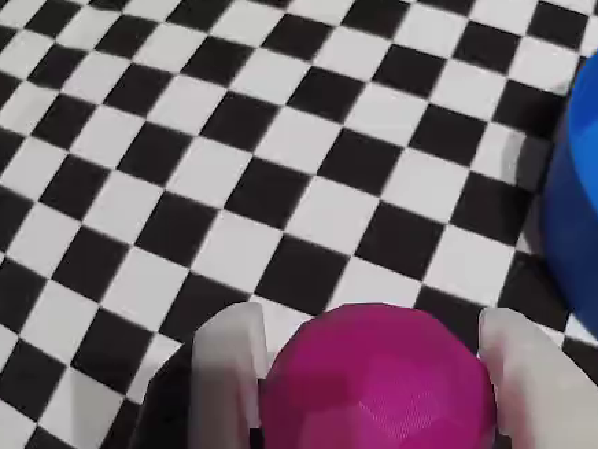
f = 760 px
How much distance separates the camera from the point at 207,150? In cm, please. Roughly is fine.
23 cm.
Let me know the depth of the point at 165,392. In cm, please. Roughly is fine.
10 cm.
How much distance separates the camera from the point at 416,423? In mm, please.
98 mm.
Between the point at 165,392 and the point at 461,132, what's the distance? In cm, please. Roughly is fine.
15 cm.
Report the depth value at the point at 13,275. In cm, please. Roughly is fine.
21 cm.
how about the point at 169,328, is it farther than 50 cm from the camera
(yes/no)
No.
